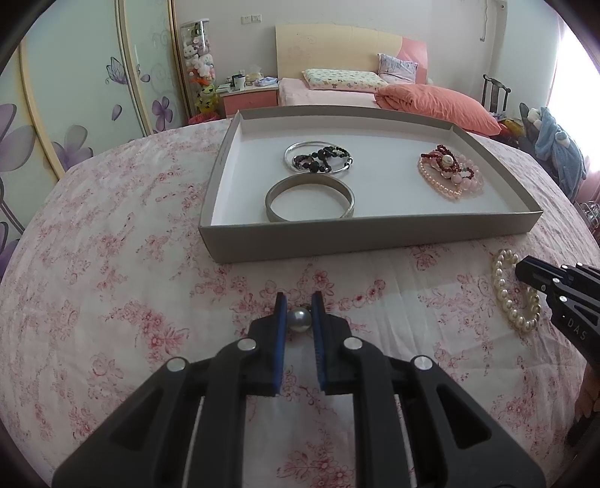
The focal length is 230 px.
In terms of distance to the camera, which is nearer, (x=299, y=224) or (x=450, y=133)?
(x=299, y=224)

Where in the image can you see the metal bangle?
(310,199)

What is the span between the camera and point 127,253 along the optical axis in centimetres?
15.2

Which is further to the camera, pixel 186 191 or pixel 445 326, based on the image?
pixel 186 191

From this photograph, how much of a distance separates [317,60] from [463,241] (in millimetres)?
2118

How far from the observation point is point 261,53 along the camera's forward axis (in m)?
1.49

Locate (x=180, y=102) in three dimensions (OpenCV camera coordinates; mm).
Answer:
(-1062, -1280, 1577)

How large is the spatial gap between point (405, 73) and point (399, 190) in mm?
2219

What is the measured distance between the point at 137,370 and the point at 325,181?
200 millimetres

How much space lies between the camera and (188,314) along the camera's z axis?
12.4cm

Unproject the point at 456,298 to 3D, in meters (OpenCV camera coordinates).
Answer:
(0.107, 0.036, 0.127)

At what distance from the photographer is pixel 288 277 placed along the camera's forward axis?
0.462 ft

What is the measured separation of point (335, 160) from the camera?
0.22m

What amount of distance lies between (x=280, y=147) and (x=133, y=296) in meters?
0.21

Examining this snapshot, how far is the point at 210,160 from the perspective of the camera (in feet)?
0.76

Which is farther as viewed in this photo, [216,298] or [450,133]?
[450,133]

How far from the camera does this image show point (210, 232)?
122 mm

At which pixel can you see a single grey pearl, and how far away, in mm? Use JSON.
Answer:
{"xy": [299, 320], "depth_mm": 117}

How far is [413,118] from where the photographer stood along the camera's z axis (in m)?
0.27
